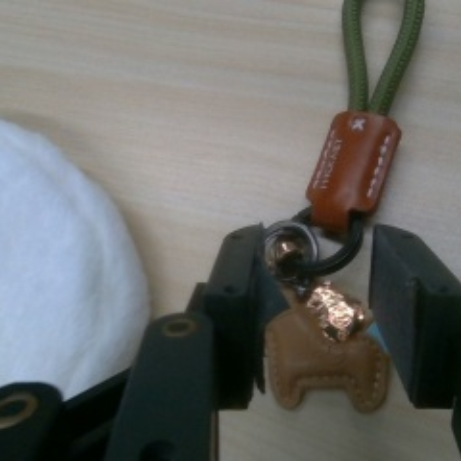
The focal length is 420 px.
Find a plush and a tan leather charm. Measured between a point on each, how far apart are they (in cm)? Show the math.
Plush: at (10, 283), depth ≈ 14.5 cm
Tan leather charm: at (360, 145), depth ≈ 13.8 cm
Gap across the image ≈ 13.0 cm
Depth gap = 14.5 − 13.8 = 0.7 cm
Distance = √(gap across the image² + depth gap²) = √(13.0² + 0.7²) = 13.0 cm
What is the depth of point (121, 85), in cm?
18.0
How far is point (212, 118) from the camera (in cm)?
16.7
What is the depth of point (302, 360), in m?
0.134
